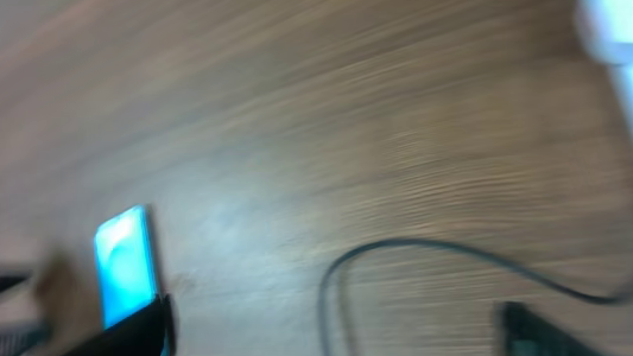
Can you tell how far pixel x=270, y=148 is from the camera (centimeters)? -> It's 33.2 cm away.
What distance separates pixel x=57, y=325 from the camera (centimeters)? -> 40.9 cm from the camera.
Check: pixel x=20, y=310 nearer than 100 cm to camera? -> Yes.
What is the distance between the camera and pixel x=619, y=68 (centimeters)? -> 21.7 cm, roughly.
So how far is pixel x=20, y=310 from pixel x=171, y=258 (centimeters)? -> approx 22.4 cm
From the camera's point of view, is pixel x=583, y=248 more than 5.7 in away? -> Yes.
